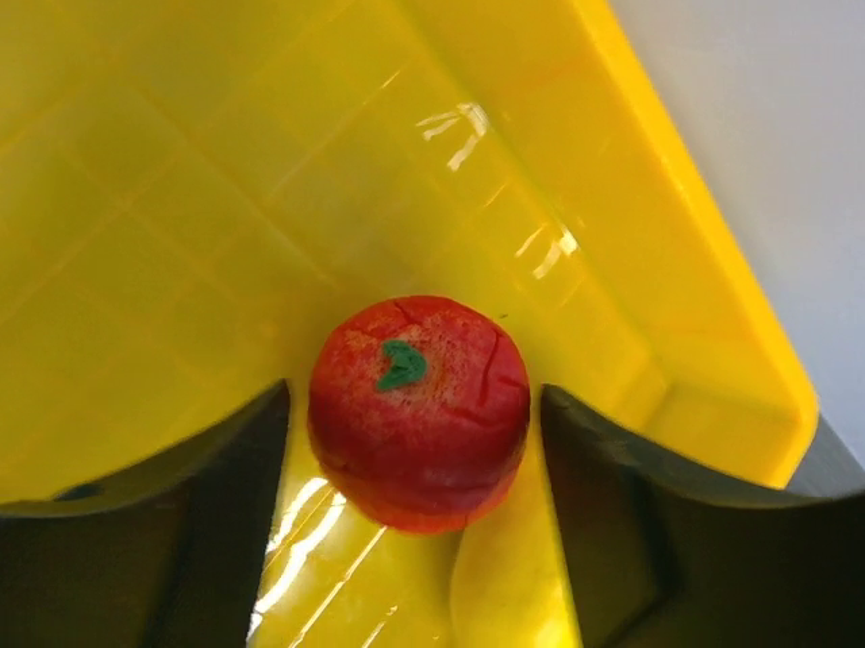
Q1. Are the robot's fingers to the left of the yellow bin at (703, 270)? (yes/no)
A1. Yes.

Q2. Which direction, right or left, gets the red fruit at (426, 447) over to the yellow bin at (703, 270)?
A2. Right.

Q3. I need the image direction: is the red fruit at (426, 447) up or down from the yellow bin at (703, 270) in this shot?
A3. Down.

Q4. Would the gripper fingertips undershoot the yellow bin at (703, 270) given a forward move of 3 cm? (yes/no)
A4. Yes.

